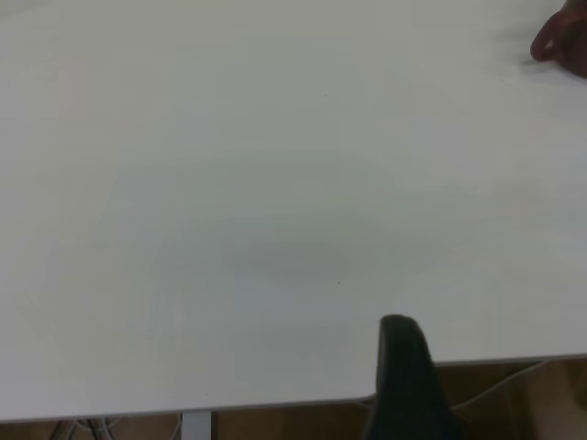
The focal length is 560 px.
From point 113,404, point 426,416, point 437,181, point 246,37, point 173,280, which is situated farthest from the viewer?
point 246,37

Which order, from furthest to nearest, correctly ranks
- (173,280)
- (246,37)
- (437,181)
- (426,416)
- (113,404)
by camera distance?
(246,37)
(437,181)
(173,280)
(113,404)
(426,416)

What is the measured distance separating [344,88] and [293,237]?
172mm

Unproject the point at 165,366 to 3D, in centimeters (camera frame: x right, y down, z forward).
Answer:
(-10.7, 11.2, 45.1)

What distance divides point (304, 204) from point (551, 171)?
0.230 m

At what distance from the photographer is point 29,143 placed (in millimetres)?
544

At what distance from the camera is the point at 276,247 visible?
0.494 meters

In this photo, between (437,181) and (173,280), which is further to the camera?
(437,181)

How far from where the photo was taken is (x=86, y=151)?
539 mm

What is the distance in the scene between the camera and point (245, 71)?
0.578 m

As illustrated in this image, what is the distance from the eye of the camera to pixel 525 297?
0.471m

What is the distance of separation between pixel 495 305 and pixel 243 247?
0.218 m

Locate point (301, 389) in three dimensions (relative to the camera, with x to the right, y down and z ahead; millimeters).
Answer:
(1, 128, 442)

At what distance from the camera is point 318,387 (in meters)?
0.443

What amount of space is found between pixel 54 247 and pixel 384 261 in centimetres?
28.9

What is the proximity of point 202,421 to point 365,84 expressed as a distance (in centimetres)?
97.2

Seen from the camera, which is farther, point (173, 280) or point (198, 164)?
point (198, 164)

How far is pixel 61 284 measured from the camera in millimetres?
482

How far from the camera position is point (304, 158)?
533 millimetres

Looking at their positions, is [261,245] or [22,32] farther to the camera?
[22,32]

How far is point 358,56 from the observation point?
1.914ft

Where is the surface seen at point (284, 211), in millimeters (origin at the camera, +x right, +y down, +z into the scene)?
(-14, -14, 509)
